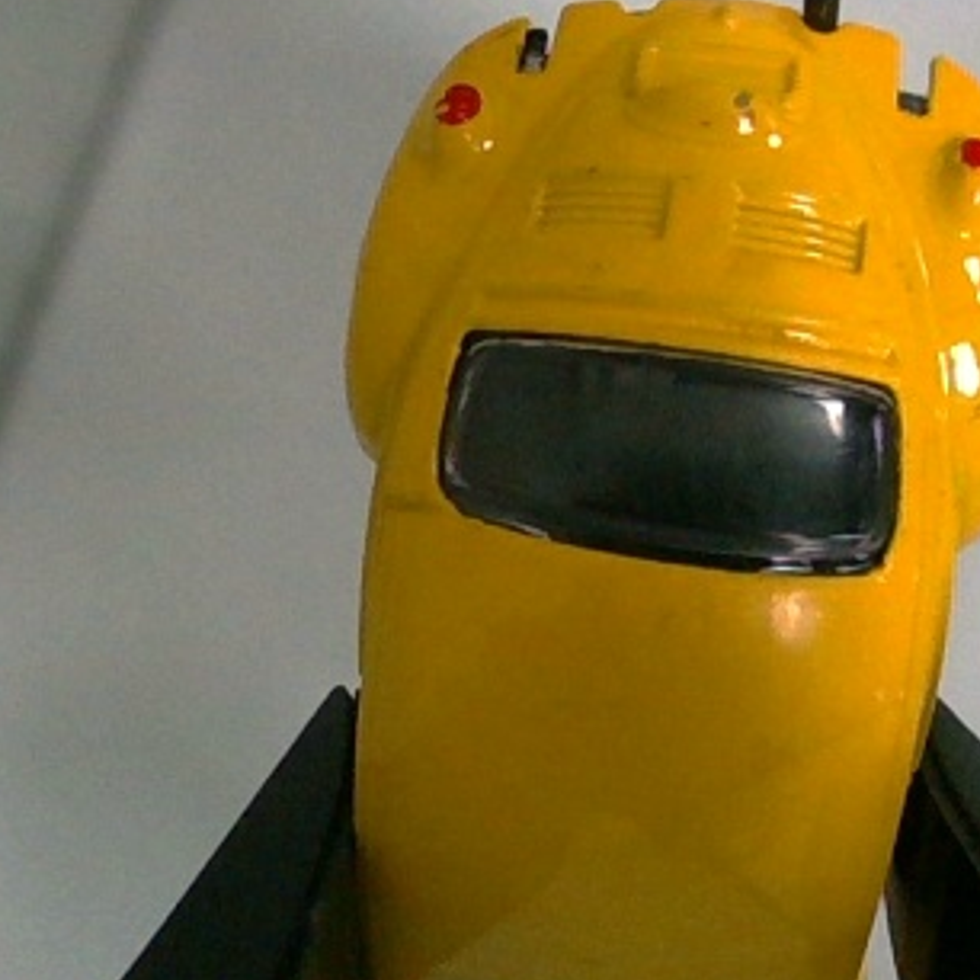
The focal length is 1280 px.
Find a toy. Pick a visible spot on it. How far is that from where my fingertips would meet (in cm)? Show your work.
Where the fingertips would meet: pixel (594, 697), depth ≈ 10.2 cm
Toy: pixel (693, 331), depth ≈ 7.4 cm
Forward = object depth - fingertip depth = 7.4 - 10.2 = -2.8 cm
Right of the fingertips ≈ 0.3 cm
Down from the fingertips ≈ -2.7 cm
Distance = sqrt(forward^2 + right^2 + down^2) = sqrt((-2.8)^2 + 0.3^2 + (-2.7)^2) = 3.9 cm
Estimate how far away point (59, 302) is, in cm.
21.5
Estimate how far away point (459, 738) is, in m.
0.08
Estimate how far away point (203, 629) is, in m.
0.21
